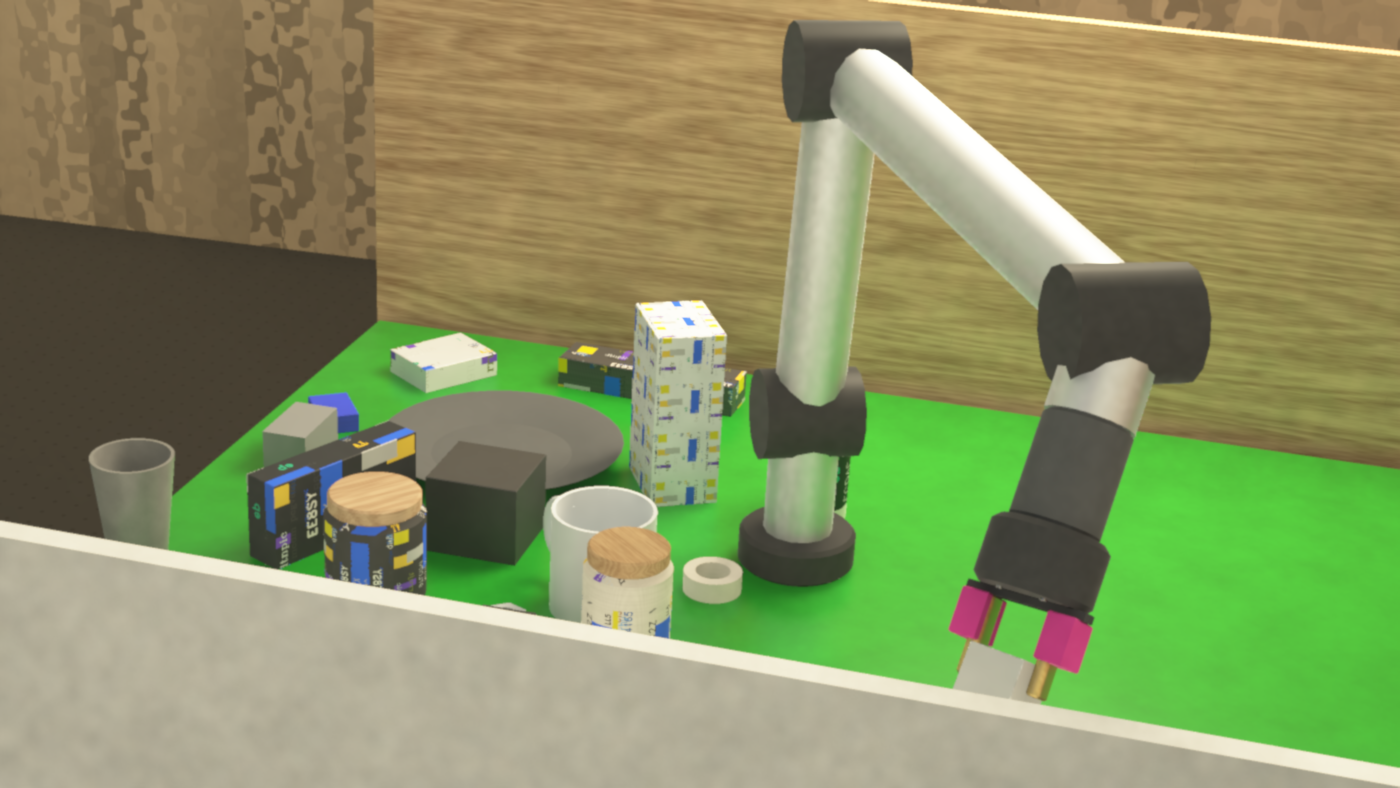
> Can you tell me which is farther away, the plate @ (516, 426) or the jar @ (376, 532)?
I'd go with the plate.
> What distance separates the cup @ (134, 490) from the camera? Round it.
Roughly 6 feet from the viewpoint.
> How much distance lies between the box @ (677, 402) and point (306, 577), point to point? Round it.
Straight line: 2 feet.
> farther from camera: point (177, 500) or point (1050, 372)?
It's point (177, 500).
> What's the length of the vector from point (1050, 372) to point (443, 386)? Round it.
Just about 3 feet.
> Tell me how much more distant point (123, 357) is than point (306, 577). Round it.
It's 9 feet farther away.
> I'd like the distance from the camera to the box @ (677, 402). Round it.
I'd say 6 feet.
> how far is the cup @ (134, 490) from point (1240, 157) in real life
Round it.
Looks like 4 feet.
